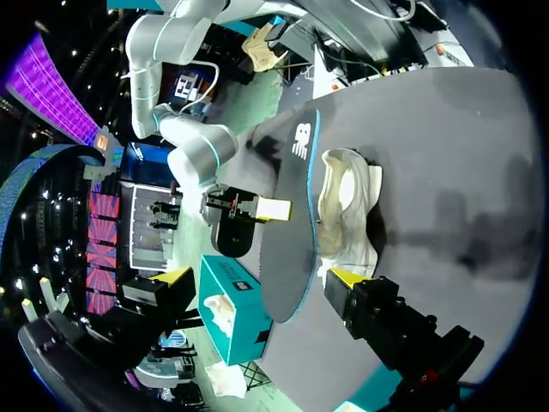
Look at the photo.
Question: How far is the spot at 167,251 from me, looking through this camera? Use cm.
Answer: About 617.5 cm from the camera.

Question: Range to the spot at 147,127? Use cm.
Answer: I'd estimate 49.5 cm.

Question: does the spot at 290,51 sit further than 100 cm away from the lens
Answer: yes

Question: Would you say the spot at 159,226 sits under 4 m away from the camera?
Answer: no

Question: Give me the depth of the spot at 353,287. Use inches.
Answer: Somewhere near 3.0 in.

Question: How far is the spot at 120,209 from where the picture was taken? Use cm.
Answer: I'd say 488.8 cm.

